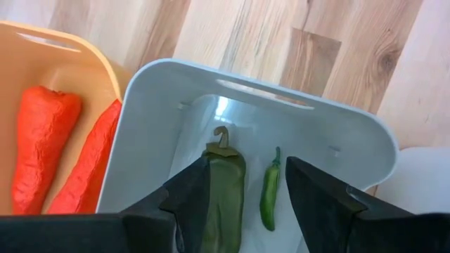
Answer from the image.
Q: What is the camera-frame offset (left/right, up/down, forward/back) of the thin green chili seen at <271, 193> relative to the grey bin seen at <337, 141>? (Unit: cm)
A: 4.2 cm left, then 4.3 cm down, then 2.4 cm forward
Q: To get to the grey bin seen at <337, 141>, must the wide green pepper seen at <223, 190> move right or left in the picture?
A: Right
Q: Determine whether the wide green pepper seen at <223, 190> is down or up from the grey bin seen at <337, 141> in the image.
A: Down
